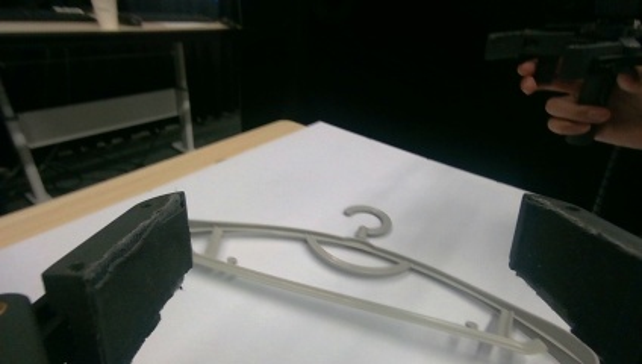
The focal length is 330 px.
(1) Range to the surface at (243, 141), in m? Digits only.
Solution: 0.7
(2) At what distance from the camera does the surface at (329, 109) appear, in m? Digits only.
Solution: 1.4
(3) What's the depth to the surface at (338, 240), in m? Digits only.
Solution: 0.4
(4) What distance separates the surface at (193, 65) from the camera, in m? Digits only.
Solution: 2.2
(5) I want to know how far the surface at (289, 53) is from the camera. I need it in m. Digits only.
Solution: 1.5
(6) How far back is the surface at (247, 82) relative to the surface at (547, 240), as seen by the camera, in m? Digits only.
Solution: 1.6
